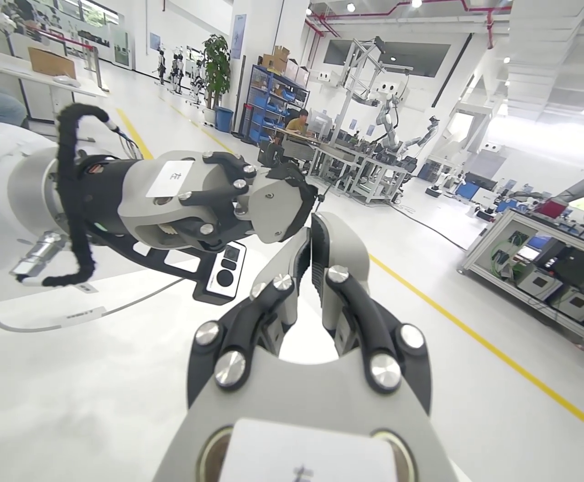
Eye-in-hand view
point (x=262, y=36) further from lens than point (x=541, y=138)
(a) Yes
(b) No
(b) No
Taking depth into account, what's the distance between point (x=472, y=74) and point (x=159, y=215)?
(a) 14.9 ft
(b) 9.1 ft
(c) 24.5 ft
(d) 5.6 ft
(c) 24.5 ft
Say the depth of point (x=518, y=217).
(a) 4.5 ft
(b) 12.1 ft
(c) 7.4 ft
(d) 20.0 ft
(c) 7.4 ft
